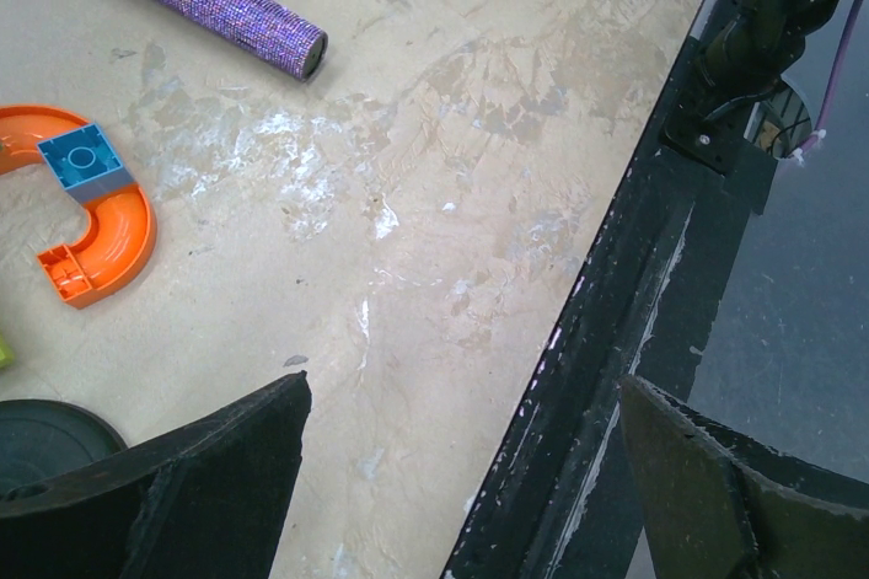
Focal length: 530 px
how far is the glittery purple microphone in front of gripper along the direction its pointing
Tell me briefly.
10.9 in forward.
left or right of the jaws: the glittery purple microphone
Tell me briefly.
left
